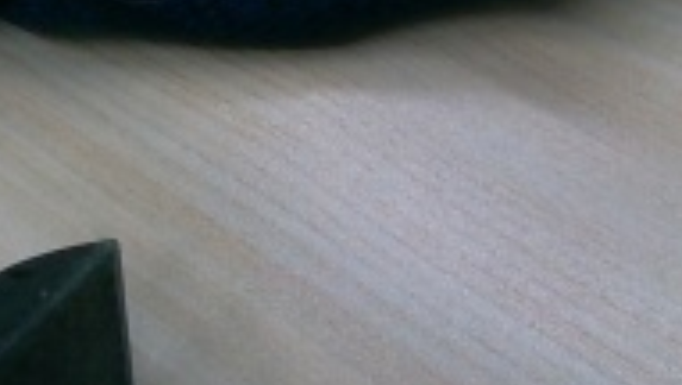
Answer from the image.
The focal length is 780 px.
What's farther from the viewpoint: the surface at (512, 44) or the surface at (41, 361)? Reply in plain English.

I think the surface at (512, 44).

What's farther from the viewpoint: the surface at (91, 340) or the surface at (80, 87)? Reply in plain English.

I think the surface at (80, 87).

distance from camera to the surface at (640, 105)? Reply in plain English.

Estimated at 11.5 cm.

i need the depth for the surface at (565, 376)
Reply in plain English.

The depth is 9.8 cm.

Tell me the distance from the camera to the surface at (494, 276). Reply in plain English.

I'd estimate 10.5 cm.

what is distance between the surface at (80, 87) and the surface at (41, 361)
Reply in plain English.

It's about 6.7 cm.

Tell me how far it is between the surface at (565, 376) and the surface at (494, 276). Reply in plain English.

Looks like 1.6 cm.

